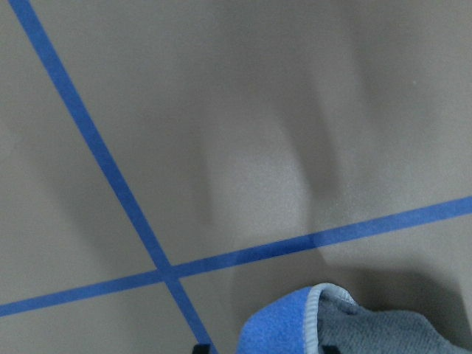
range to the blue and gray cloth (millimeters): 177
